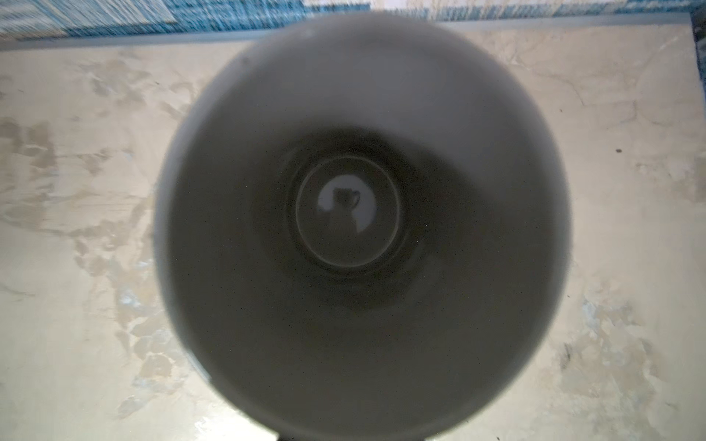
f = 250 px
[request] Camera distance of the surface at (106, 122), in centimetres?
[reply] roughly 25.1 centimetres
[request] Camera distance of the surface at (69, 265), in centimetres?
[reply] roughly 23.8 centimetres
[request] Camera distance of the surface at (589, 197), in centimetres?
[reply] roughly 22.5 centimetres
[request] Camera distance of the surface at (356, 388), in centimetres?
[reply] roughly 7.0 centimetres
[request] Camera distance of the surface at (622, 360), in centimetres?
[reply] roughly 21.1 centimetres
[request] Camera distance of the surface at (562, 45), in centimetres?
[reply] roughly 24.0 centimetres
